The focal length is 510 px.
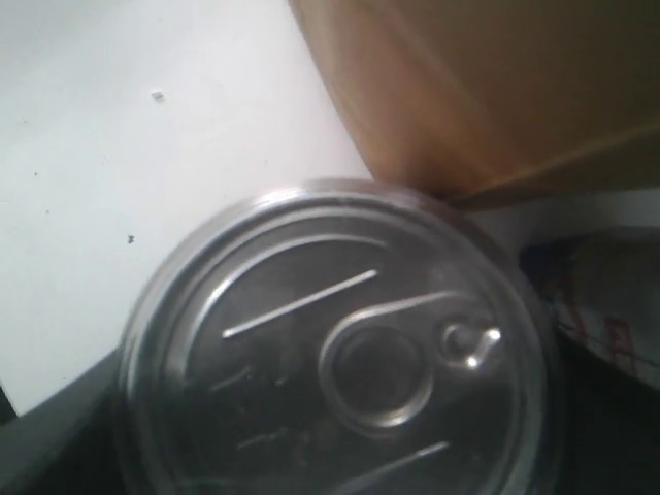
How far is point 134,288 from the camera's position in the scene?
210mm

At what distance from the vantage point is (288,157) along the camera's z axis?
20.9cm

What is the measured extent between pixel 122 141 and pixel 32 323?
0.083 m

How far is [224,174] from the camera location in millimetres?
210

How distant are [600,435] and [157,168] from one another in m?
0.179

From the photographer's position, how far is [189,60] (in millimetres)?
212

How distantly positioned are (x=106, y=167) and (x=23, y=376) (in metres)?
0.093

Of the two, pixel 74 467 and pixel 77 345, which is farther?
pixel 77 345

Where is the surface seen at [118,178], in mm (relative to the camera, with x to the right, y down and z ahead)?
(-87, -20, 212)

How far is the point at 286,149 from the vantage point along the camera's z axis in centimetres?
20.9

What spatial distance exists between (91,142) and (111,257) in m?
0.048

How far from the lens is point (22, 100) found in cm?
21.5

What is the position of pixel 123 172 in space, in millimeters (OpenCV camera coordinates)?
(-84, -23, 212)

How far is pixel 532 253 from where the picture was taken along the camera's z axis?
186mm

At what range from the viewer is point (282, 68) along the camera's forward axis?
211 millimetres

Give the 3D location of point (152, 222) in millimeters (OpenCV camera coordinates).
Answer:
(-72, -2, 210)

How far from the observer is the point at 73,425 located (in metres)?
0.095

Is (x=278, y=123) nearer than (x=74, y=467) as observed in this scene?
No

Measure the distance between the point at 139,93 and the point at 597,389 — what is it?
19.4cm

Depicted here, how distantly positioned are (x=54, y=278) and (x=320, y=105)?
0.131 m
